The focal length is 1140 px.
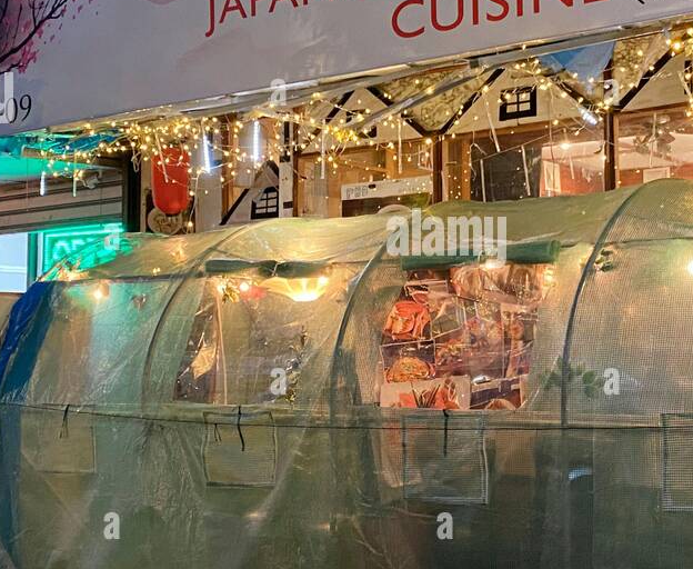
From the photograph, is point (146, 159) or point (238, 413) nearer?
point (238, 413)

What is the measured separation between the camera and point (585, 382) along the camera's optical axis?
261 inches

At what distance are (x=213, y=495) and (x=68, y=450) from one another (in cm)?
167

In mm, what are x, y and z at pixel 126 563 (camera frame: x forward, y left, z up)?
(8762, 1653, -2109)

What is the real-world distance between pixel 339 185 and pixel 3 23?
379 centimetres

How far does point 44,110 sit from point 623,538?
7.49m

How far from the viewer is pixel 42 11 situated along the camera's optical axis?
11.6m

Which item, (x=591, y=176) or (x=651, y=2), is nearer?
(x=651, y=2)

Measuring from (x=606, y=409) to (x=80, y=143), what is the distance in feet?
25.0

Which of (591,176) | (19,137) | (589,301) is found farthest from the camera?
(19,137)

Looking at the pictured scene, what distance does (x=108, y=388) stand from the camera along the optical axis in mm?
9180

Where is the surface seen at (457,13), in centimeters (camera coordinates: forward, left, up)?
(856, -84, 204)

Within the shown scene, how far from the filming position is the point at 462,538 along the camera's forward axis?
7.02 metres

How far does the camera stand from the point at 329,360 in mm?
7803

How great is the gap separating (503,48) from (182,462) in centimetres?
385

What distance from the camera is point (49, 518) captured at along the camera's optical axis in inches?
371

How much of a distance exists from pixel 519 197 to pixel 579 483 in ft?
14.4

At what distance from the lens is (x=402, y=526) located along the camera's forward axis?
7269 millimetres

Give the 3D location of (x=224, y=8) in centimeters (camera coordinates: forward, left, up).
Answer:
(1002, 104, 239)

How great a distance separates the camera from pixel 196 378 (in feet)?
28.5

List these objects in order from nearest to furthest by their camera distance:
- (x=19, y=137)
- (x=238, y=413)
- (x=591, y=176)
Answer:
(x=238, y=413), (x=591, y=176), (x=19, y=137)

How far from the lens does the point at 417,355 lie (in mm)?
7684

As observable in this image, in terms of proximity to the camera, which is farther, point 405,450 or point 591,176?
point 591,176
